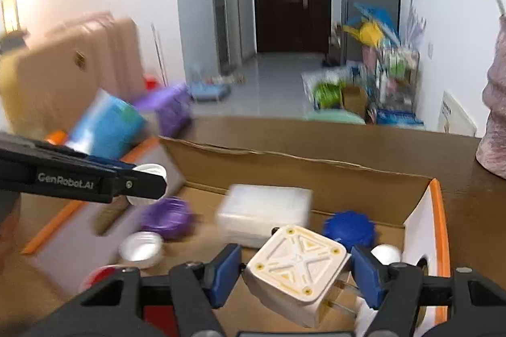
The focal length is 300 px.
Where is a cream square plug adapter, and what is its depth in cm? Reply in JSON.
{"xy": [298, 269], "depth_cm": 12.2}
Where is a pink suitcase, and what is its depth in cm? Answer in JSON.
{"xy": [66, 69], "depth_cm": 40.9}
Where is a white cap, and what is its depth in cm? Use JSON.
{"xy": [140, 247], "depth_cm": 27.1}
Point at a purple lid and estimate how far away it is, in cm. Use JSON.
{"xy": [168, 217], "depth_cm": 30.1}
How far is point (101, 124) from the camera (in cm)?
35.6
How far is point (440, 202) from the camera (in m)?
0.24
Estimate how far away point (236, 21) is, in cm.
367.3
